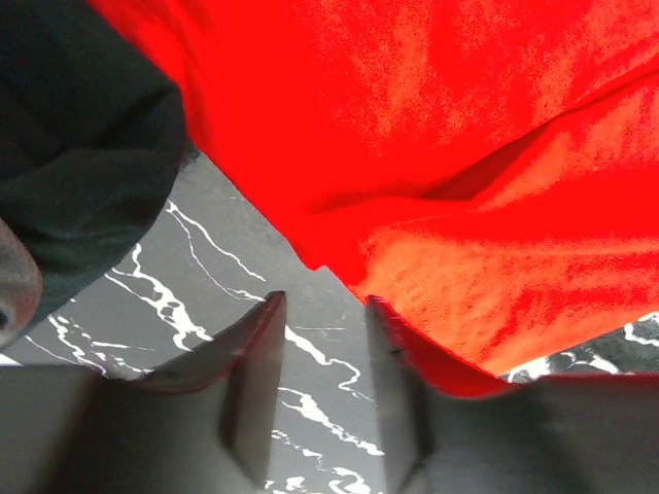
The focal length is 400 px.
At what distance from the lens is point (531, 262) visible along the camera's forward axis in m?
0.160

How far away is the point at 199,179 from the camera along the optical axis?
147 millimetres

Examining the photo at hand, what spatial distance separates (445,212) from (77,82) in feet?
0.370

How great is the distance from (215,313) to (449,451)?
0.499 feet

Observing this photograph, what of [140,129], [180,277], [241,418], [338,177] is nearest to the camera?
[241,418]

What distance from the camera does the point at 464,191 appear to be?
135mm

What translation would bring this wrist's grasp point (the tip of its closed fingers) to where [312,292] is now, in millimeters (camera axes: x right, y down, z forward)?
(-6, -1, 30)

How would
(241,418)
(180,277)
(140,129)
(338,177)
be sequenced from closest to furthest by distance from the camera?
(241,418), (140,129), (338,177), (180,277)

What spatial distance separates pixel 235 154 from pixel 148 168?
1.26 inches

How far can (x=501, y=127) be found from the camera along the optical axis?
0.408 feet

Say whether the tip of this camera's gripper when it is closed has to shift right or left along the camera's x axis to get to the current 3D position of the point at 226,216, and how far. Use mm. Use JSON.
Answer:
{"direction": "left", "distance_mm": 39}

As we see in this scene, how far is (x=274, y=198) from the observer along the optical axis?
0.432 ft

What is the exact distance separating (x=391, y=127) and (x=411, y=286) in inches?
2.62

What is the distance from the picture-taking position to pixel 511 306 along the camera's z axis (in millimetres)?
173

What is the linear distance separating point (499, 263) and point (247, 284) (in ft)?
0.349

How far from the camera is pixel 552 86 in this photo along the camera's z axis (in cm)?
11.6

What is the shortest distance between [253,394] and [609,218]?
140 millimetres

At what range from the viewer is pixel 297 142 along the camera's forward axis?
124 mm

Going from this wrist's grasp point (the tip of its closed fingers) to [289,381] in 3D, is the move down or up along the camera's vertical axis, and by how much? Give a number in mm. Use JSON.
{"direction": "down", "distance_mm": 53}

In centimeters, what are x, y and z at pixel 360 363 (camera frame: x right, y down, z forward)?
(1.5, 5.9, 20.8)

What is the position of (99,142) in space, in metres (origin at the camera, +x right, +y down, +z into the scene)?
(-0.061, -0.029, 0.105)

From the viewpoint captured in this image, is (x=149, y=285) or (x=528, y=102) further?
(x=149, y=285)

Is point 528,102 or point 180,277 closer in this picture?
point 528,102

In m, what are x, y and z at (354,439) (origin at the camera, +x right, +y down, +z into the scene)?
(0.015, 0.122, 0.257)

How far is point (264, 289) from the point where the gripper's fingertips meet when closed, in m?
0.041

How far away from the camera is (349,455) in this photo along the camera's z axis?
27.0 cm

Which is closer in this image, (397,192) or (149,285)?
(397,192)
